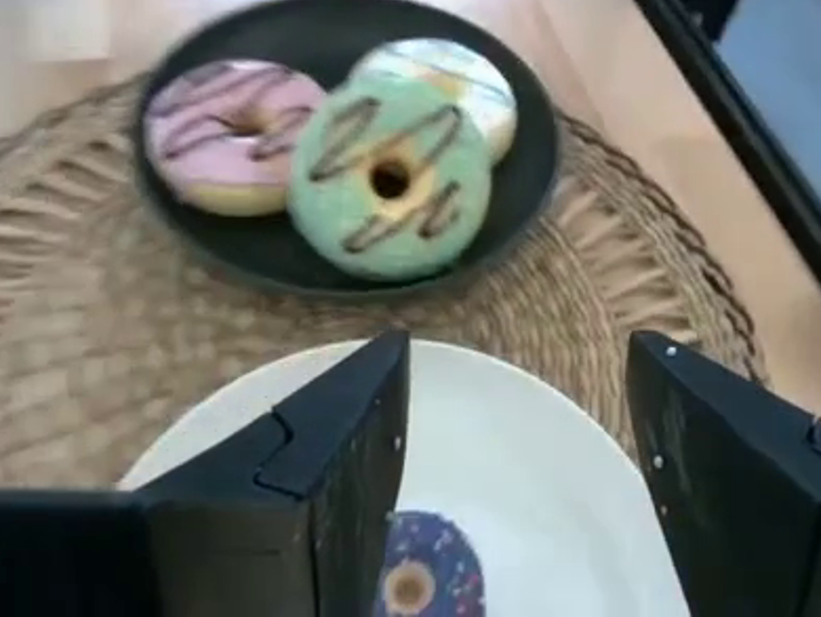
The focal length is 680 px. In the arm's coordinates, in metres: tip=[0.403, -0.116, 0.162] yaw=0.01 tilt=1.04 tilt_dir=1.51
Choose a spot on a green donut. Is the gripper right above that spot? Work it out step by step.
Green donut: at (390, 177)
Spot straight below the gripper: (442, 574)
Error right in the image ~ -0.026 m
Error up in the image ~ 0.146 m
Image right, in the arm's axes = (cos(yaw), sin(yaw)) = (cos(0.01), sin(0.01)) = (1.000, 0.010)
Image up, in the arm's axes = (-sin(yaw), cos(yaw)) = (-0.010, 1.000)
Move = error right * image right + error up * image up = -0.026 * (1.000, 0.010) + 0.146 * (-0.010, 1.000) = (-0.027, 0.146) m
Goal = tip + move = (0.403, -0.116) + (-0.027, 0.146) = (0.376, 0.030) m
Length of the move = sqrt((-0.027)**2 + 0.146**2) = 0.148 m
Lined up (within 0.02 m)? 0.148 >= 0.02, so no
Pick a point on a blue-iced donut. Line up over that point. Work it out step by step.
Blue-iced donut: at (432, 584)
Spot straight below the gripper: (442, 574)
Error right in the image ~ -0.002 m
Error up in the image ~ -0.003 m
Image right, in the arm's axes = (cos(yaw), sin(yaw)) = (cos(0.01), sin(0.01)) = (1.000, 0.010)
Image up, in the arm's axes = (-sin(yaw), cos(yaw)) = (-0.010, 1.000)
Move = error right * image right + error up * image up = -0.002 * (1.000, 0.010) + (-0.003) * (-0.010, 1.000) = (-0.002, -0.003) m
Goal = tip + move = (0.403, -0.116) + (-0.002, -0.003) = (0.401, -0.119) m
Length of the move = sqrt((-0.002)**2 + (-0.003)**2) = 0.004 m
Already lined up (within 0.02 m)? 0.004 < 0.02, so yes
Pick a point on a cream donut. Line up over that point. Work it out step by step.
Cream donut: at (432, 60)
Spot straight below the gripper: (442, 574)
Error right in the image ~ -0.010 m
Error up in the image ~ 0.230 m
Image right, in the arm's axes = (cos(yaw), sin(yaw)) = (cos(0.01), sin(0.01)) = (1.000, 0.010)
Image up, in the arm's axes = (-sin(yaw), cos(yaw)) = (-0.010, 1.000)
Move = error right * image right + error up * image up = -0.010 * (1.000, 0.010) + 0.230 * (-0.010, 1.000) = (-0.012, 0.230) m
Goal = tip + move = (0.403, -0.116) + (-0.012, 0.230) = (0.391, 0.114) m
Length of the move = sqrt((-0.012)**2 + 0.230**2) = 0.230 m
Already lined up (within 0.02 m)? 0.230 >= 0.02, so no
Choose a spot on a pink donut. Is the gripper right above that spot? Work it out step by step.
Pink donut: at (230, 112)
Spot straight below the gripper: (442, 574)
Error right in the image ~ -0.099 m
Error up in the image ~ 0.183 m
Image right, in the arm's axes = (cos(yaw), sin(yaw)) = (cos(0.01), sin(0.01)) = (1.000, 0.010)
Image up, in the arm's axes = (-sin(yaw), cos(yaw)) = (-0.010, 1.000)
Move = error right * image right + error up * image up = -0.099 * (1.000, 0.010) + 0.183 * (-0.010, 1.000) = (-0.101, 0.182) m
Goal = tip + move = (0.403, -0.116) + (-0.101, 0.182) = (0.302, 0.066) m
Length of the move = sqrt((-0.101)**2 + 0.182**2) = 0.208 m
Lined up (within 0.02 m)? 0.208 >= 0.02, so no
